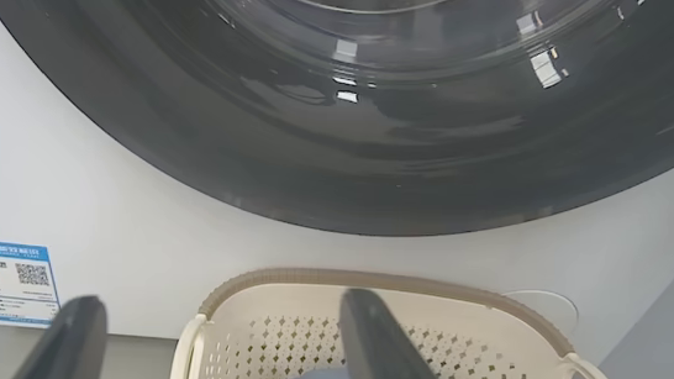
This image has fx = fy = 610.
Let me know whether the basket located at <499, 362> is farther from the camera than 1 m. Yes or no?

no

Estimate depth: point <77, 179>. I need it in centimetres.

roughly 40.6 cm

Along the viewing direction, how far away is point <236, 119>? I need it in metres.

roughly 0.359 m

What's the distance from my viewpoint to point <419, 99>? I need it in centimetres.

roughly 36.8 cm

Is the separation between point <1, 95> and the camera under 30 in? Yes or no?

yes

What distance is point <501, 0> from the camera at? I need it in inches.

roughly 14.9 in

